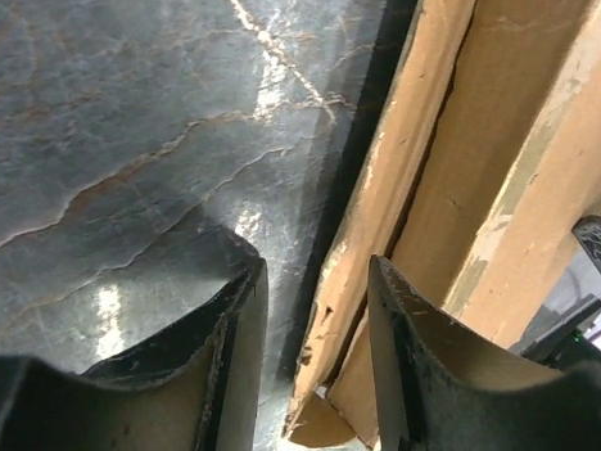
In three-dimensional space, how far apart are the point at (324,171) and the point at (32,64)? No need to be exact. 8 cm
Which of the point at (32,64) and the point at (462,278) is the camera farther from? The point at (462,278)
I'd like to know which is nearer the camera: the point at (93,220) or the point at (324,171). The point at (93,220)
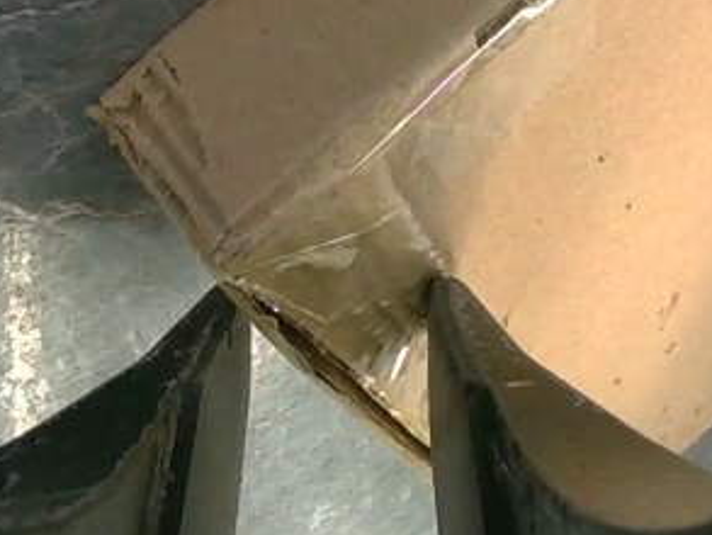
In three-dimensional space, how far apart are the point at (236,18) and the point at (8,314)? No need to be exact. 6 cm
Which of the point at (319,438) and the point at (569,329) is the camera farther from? The point at (319,438)
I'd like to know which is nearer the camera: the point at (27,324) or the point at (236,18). The point at (236,18)
